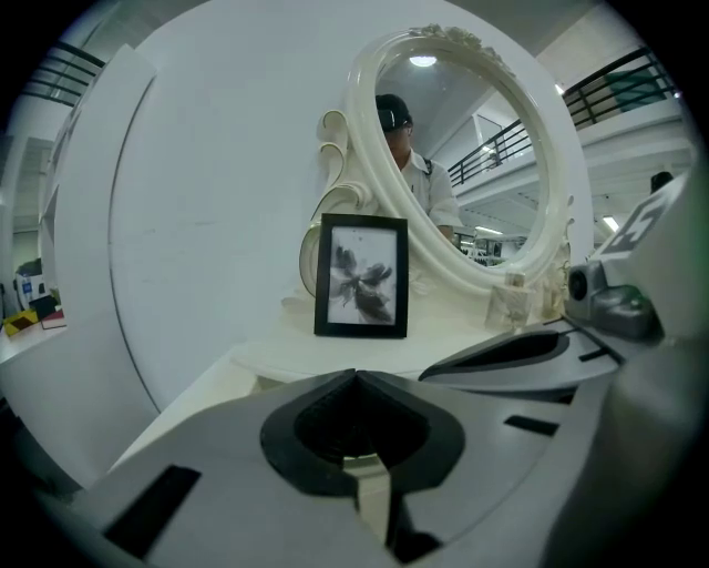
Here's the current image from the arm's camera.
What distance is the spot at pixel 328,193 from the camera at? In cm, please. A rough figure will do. 22 centimetres
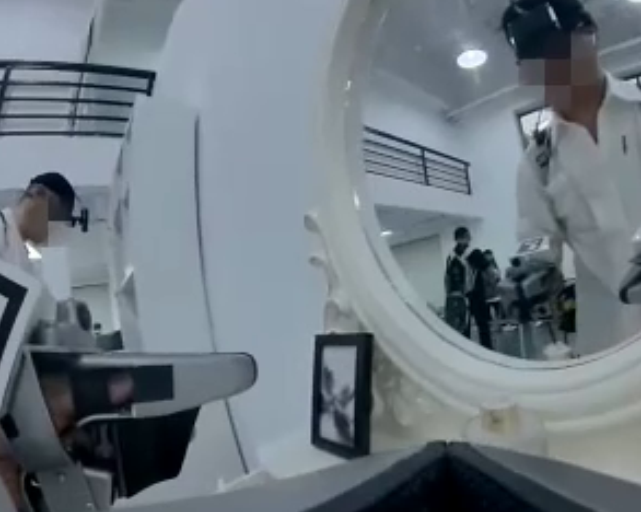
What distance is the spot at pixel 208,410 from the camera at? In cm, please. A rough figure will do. 124 centimetres
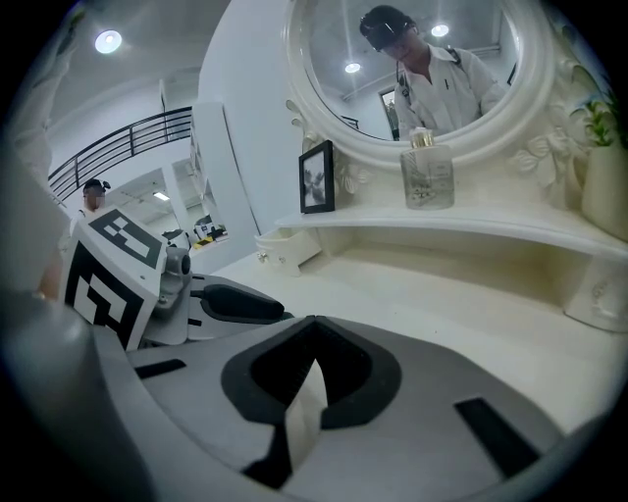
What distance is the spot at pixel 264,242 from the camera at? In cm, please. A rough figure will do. 30 centimetres
